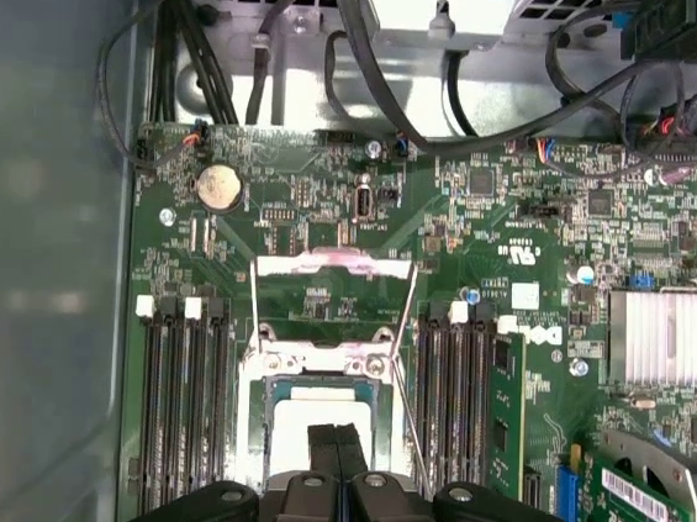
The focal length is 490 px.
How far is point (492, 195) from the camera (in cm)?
23.2
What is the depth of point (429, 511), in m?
0.10
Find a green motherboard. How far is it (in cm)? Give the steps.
Pixel: (317, 272)
Opposite edges: (128, 321), (613, 343)
Apparent size = √((613 − 128)² + (343 − 321)²) = 485 px
Actual size ≈ 22.7 cm
Depth = focal length × actual size / apparent size = 490 × 22.7 / 485 = 22.9 cm
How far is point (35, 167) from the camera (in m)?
0.15
